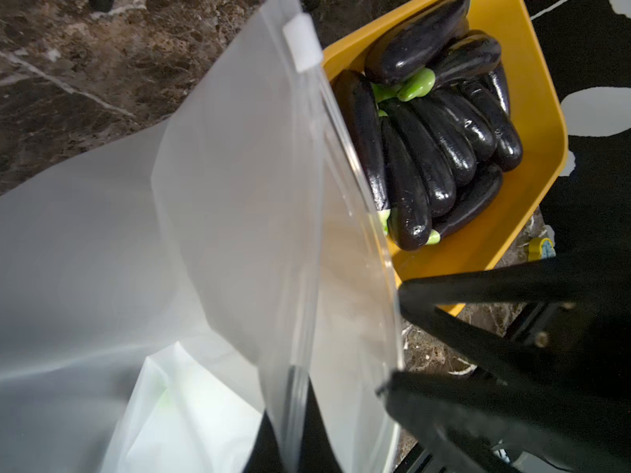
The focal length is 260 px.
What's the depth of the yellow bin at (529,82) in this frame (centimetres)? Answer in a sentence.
Along the camera's viewing axis, the yellow bin at (529,82) is 37.9 cm out.
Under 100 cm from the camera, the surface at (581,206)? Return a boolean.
true
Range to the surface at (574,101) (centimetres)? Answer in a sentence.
In this image, the depth of the surface at (574,101) is roughly 46.7 cm.
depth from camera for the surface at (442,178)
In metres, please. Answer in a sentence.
The camera is separated from the surface at (442,178) by 0.304 m.
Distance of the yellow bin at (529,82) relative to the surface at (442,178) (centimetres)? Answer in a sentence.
The segment joining the surface at (442,178) and the yellow bin at (529,82) has a length of 21.0 cm.
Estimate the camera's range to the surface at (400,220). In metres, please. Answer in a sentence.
The depth of the surface at (400,220) is 0.291 m.
